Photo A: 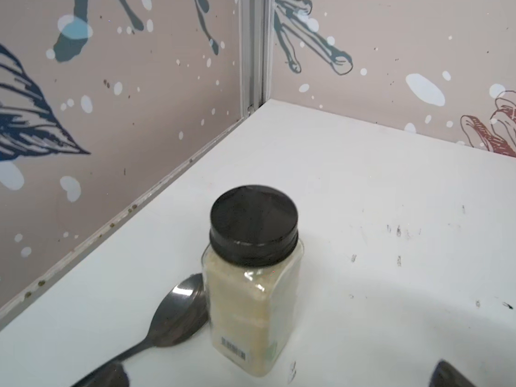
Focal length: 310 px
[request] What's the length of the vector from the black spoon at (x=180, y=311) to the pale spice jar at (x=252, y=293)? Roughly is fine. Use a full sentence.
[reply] The vector from the black spoon at (x=180, y=311) to the pale spice jar at (x=252, y=293) has a length of 0.08 m.
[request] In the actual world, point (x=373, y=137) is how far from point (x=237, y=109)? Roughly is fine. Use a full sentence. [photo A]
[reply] As the crow flies, point (x=373, y=137) to point (x=237, y=109) is 0.24 m.
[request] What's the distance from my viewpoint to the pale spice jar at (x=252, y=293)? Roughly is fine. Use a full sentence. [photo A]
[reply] Seen from the camera, the pale spice jar at (x=252, y=293) lies at a depth of 0.15 m.
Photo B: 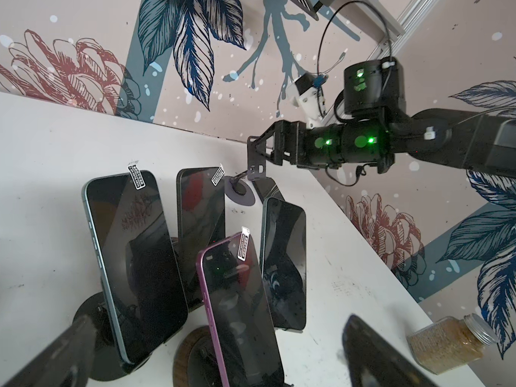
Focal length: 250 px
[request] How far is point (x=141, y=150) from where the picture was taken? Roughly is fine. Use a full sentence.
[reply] The distance from the camera to point (x=141, y=150) is 0.46 m.
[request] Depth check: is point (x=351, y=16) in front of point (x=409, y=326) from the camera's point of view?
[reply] no
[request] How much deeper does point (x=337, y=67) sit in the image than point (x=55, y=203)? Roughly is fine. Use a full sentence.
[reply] Compared with point (x=55, y=203), point (x=337, y=67) is farther from the lens by 0.48 m.
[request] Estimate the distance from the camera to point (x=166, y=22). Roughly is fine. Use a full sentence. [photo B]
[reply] The camera's distance to point (x=166, y=22) comes out to 0.47 m.
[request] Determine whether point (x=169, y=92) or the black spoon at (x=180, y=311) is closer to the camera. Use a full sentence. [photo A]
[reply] Comparing point (x=169, y=92) and the black spoon at (x=180, y=311), the smaller distance from the camera belongs to the black spoon at (x=180, y=311).
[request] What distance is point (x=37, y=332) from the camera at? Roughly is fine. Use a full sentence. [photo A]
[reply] Point (x=37, y=332) is at a depth of 0.22 m.
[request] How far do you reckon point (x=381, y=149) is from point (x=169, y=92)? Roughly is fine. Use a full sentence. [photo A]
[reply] Measured point to point, point (x=381, y=149) and point (x=169, y=92) are 0.28 m apart.
